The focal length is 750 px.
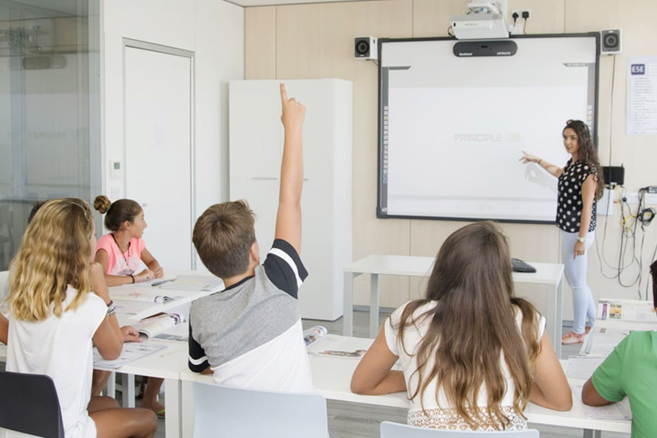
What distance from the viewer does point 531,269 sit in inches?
166

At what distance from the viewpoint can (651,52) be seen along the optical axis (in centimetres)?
560

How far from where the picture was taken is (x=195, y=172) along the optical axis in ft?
19.8

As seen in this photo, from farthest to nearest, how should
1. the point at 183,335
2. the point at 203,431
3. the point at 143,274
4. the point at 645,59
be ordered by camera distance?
the point at 645,59 > the point at 143,274 > the point at 183,335 > the point at 203,431

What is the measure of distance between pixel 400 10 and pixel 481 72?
865 millimetres

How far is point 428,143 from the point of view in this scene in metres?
6.18

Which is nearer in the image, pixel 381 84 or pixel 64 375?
pixel 64 375

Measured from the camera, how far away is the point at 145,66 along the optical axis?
5.32 m

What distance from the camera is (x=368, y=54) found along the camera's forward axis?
6.18m

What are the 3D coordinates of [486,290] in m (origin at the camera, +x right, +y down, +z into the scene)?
(0.39, 0.18, 1.87)

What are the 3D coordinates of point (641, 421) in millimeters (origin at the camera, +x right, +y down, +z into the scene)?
(761, 493, 1825)

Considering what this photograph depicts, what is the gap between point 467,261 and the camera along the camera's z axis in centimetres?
188

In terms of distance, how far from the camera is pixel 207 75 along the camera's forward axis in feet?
20.1

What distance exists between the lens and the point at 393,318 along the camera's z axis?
6.50 feet

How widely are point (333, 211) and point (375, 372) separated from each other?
4040 millimetres

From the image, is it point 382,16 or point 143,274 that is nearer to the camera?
point 143,274

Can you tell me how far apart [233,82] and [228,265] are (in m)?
4.42

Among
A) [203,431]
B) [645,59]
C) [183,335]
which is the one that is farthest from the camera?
[645,59]

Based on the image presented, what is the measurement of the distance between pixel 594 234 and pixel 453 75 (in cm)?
171

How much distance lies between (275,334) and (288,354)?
0.07 metres

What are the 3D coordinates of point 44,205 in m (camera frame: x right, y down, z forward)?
(-0.88, -0.04, 2.33)

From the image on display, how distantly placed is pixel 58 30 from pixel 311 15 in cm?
248

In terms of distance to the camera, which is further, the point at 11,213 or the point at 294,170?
the point at 11,213
